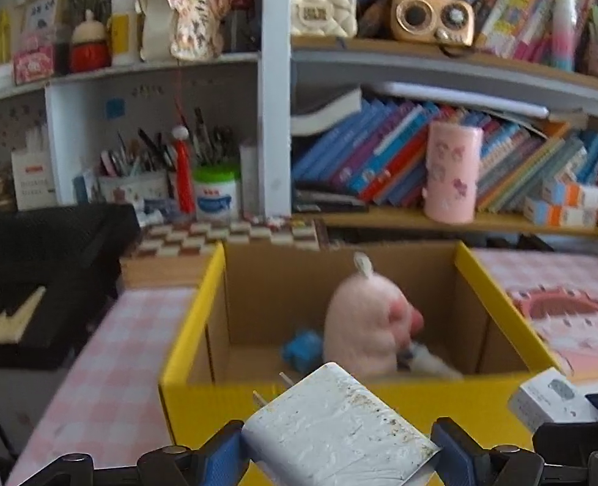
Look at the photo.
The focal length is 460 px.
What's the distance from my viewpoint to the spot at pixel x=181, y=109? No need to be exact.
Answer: 93 centimeters from the camera.
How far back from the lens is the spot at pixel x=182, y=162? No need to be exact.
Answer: Its depth is about 69 centimeters.
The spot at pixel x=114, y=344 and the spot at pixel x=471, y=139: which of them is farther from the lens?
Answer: My answer is the spot at pixel x=471, y=139.
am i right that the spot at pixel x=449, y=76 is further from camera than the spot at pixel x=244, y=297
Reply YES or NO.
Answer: YES
